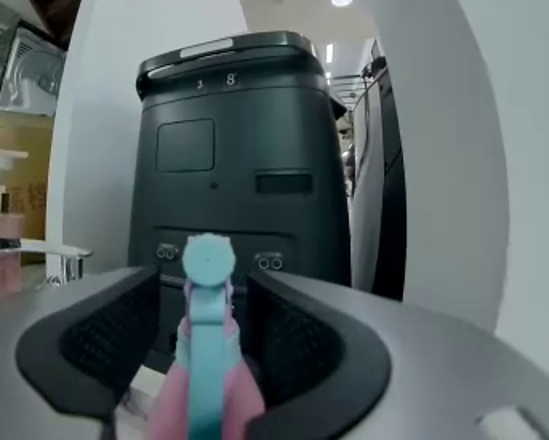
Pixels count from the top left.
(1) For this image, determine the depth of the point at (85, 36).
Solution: 0.423 metres
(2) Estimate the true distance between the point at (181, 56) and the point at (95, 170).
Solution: 0.423 metres
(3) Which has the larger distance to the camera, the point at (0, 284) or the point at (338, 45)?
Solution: The point at (338, 45)
